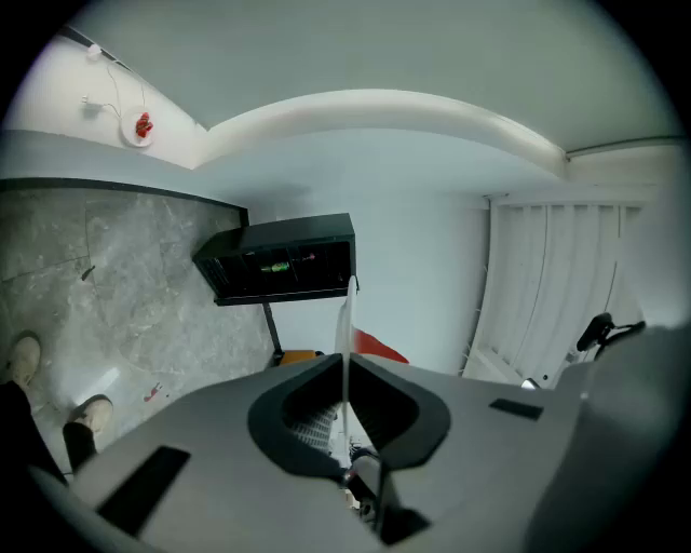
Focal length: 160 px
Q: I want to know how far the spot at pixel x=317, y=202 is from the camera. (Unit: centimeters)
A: The estimated depth of the spot at pixel x=317, y=202 from the camera is 144.5 centimeters.
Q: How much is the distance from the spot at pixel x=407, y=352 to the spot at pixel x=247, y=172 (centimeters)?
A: Measured point to point, the spot at pixel x=407, y=352 and the spot at pixel x=247, y=172 are 223.6 centimeters apart.
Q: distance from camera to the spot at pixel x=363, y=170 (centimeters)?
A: In camera coordinates, the spot at pixel x=363, y=170 has a depth of 82.9 centimeters.
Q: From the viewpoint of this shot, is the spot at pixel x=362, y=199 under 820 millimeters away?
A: nope
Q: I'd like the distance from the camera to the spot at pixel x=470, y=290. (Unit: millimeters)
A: From the lens, the spot at pixel x=470, y=290 is about 1599 millimeters away.
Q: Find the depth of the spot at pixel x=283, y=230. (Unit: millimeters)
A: The range from the camera to the spot at pixel x=283, y=230 is 924 millimeters.
